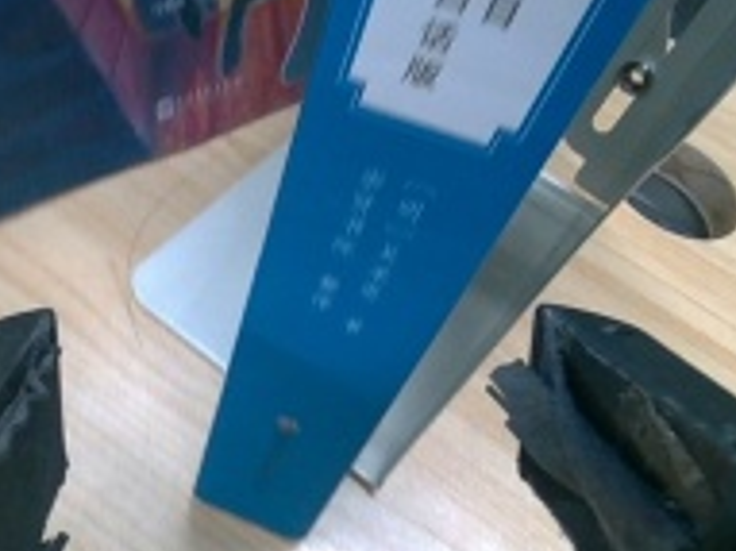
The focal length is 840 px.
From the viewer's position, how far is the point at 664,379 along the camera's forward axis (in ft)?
0.280

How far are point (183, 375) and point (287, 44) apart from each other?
113mm

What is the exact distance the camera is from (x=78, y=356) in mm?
197

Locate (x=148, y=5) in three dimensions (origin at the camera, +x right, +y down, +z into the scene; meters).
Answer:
(-0.057, -0.070, 0.212)

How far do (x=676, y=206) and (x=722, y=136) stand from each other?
0.050m

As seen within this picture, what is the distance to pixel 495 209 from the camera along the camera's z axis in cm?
10.7

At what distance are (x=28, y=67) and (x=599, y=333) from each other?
153 millimetres

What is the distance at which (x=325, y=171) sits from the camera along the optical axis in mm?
106

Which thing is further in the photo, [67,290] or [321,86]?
[67,290]

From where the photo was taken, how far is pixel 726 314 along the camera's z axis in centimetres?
27.9

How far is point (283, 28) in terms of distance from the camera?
10.08 inches

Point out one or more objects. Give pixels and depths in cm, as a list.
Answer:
- metal bookend (568,206): 27.9 cm

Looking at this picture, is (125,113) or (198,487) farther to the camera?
(125,113)

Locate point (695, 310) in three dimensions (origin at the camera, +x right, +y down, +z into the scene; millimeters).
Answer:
(98, 11, 276)

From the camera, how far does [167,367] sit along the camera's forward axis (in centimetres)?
20.4

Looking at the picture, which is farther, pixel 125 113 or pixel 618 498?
pixel 125 113

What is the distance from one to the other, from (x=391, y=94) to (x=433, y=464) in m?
0.135

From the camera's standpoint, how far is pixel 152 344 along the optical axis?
0.676 ft
